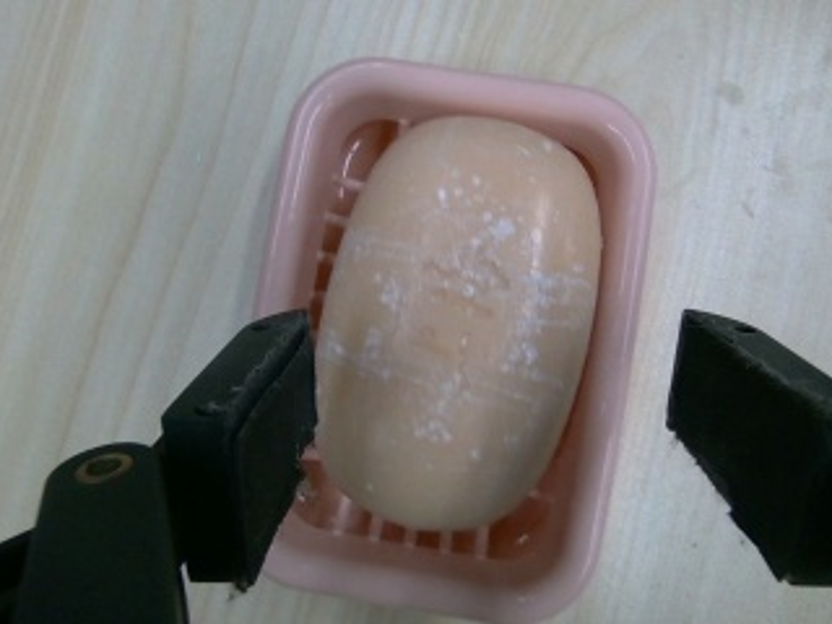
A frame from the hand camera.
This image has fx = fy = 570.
Q1. Give me the width of the soap bar, please. (in inches) Round it.
A1. 2

Q2. Give an estimate of the overall length of the soap bar. (in inches) Round it.
A2. 4

Q3. What depth would a depth sensor at the camera report for the pink soap dish (inches)? Round it.
A3. 5

Q4. If I'm looking through this camera, how far away is the soap bar (inches)? Round it.
A4. 4

